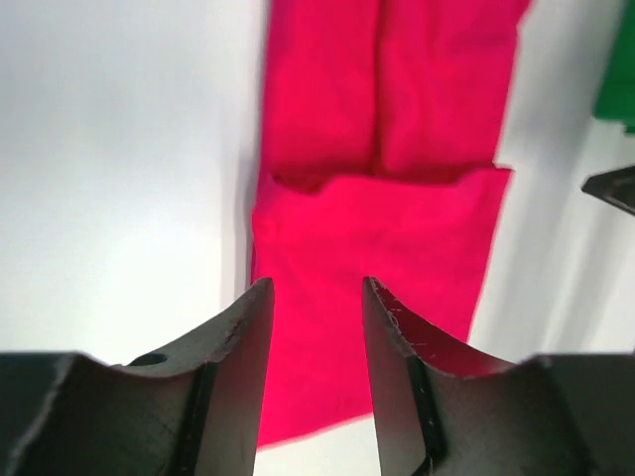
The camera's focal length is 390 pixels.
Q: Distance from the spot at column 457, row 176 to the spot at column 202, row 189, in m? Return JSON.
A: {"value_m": 0.189}
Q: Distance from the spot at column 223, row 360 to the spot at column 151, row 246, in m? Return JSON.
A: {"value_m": 0.156}
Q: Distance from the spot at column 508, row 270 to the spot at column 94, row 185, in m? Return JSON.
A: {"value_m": 0.369}
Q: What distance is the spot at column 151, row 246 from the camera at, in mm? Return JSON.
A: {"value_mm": 212}
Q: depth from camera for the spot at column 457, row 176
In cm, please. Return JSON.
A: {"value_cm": 29.3}
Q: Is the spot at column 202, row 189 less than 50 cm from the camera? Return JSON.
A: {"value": true}
